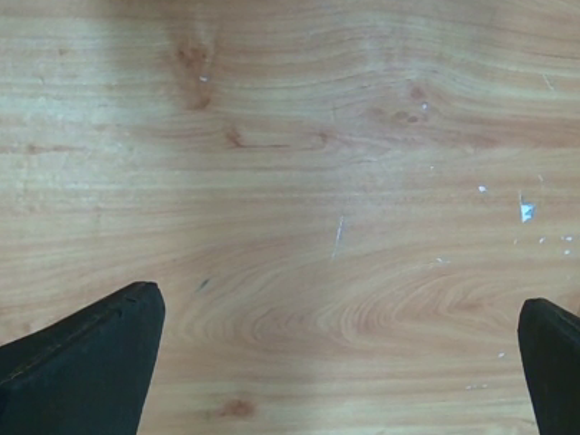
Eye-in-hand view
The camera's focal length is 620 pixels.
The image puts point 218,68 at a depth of 9.6 inches.
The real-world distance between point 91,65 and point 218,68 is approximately 1.8 inches.
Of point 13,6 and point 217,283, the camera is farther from point 217,283.
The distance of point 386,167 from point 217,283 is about 3.6 inches.
